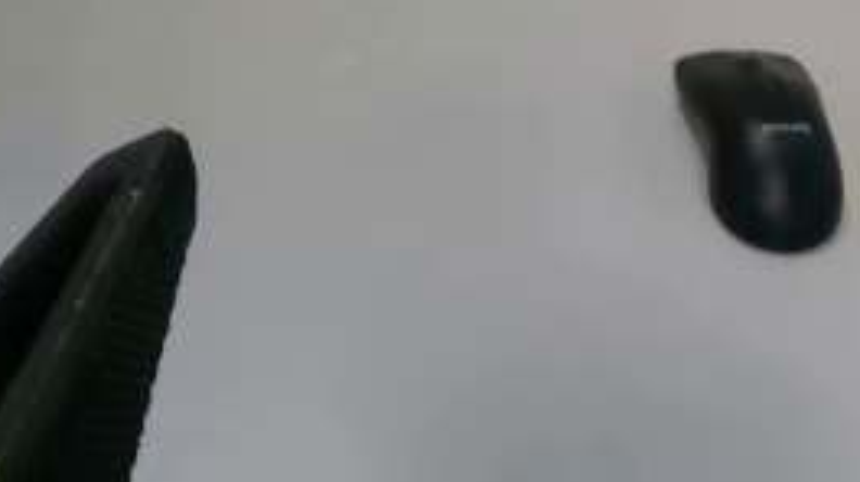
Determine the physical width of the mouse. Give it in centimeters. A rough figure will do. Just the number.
5
